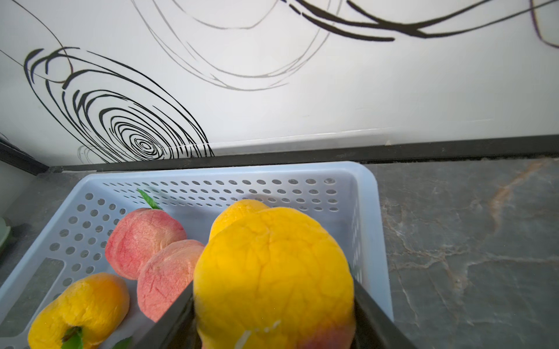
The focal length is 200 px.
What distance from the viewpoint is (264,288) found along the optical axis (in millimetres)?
68

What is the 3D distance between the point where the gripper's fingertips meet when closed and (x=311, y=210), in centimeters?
10.9

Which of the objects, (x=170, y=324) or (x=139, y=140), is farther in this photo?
(x=139, y=140)

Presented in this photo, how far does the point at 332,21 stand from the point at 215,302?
0.21 m

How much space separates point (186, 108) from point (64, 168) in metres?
0.48

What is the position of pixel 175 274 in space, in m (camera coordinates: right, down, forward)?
(-0.079, 0.077, 0.158)

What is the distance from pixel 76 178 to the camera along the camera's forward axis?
1.421ft

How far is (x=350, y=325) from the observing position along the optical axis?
7.1cm

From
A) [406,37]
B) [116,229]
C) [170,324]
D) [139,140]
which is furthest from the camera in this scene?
[139,140]

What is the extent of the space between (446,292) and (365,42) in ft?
0.68

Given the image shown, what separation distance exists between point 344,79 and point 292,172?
0.12 metres

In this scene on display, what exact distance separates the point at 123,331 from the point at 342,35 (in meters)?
0.36

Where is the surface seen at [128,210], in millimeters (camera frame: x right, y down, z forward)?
(-220, 53, 296)

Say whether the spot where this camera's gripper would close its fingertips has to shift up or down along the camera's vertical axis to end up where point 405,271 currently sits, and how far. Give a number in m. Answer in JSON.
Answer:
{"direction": "down", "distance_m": 0.027}

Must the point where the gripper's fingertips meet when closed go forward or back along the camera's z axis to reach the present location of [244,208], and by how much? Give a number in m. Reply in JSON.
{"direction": "forward", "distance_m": 0.075}

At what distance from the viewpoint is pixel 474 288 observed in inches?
5.80

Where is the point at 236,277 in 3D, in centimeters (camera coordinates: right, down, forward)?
(-1.3, 3.4, 7.0)

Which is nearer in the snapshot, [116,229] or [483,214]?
[483,214]

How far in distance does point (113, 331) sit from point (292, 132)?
0.29 meters

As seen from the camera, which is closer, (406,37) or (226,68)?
(406,37)

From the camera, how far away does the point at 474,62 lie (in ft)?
0.56

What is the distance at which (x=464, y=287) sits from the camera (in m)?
0.15

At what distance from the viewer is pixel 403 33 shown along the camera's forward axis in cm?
16.9

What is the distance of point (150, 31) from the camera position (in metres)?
0.21

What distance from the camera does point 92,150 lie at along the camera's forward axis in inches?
17.16

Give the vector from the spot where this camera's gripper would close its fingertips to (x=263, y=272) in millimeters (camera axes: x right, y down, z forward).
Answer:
(-4, -18, -26)

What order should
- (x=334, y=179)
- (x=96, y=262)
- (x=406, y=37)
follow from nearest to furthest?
(x=334, y=179), (x=406, y=37), (x=96, y=262)
